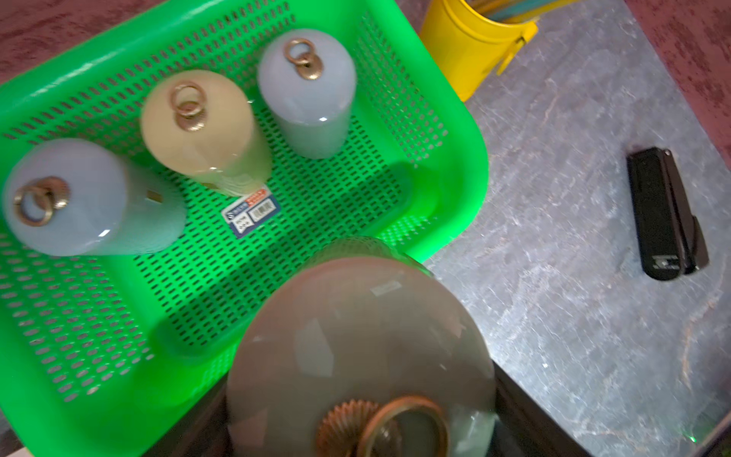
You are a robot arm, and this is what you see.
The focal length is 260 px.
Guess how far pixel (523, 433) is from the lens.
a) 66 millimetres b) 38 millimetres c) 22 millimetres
a) 66 millimetres
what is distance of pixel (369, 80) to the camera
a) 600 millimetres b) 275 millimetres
b) 275 millimetres
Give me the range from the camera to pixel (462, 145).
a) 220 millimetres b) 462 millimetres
a) 220 millimetres
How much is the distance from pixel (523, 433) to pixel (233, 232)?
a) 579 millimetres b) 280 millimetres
b) 280 millimetres
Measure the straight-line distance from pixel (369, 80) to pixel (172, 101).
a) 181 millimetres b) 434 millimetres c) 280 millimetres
a) 181 millimetres
